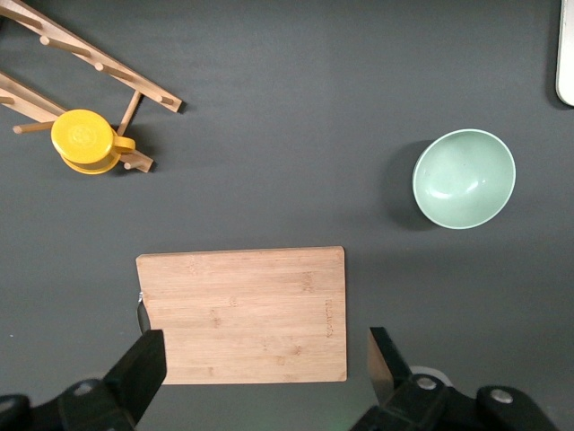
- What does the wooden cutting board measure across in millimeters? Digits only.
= 324
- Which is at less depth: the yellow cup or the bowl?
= yellow cup
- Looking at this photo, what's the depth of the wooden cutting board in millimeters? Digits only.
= 571
